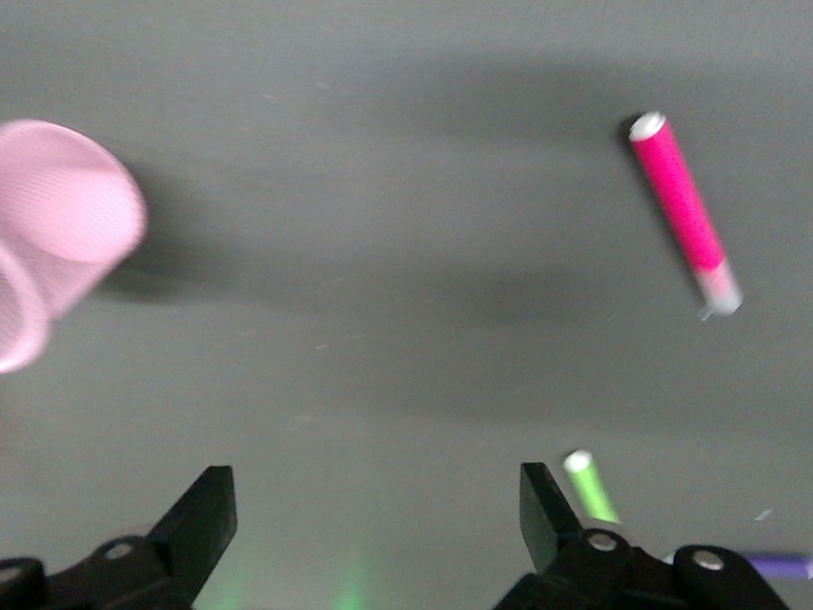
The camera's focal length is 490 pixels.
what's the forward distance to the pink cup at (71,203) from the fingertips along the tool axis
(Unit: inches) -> 4.7 inches
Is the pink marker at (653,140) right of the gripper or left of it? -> right
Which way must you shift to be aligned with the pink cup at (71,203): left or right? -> left
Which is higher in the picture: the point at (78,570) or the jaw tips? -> the jaw tips
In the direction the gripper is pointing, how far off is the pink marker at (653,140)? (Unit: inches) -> 3.4 inches
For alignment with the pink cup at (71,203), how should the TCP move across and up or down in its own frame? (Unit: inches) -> left by 7.1 inches / up by 4.4 inches
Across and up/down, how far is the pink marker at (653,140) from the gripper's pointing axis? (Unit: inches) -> right by 5.1 inches / up by 5.4 inches
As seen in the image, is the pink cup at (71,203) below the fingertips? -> no
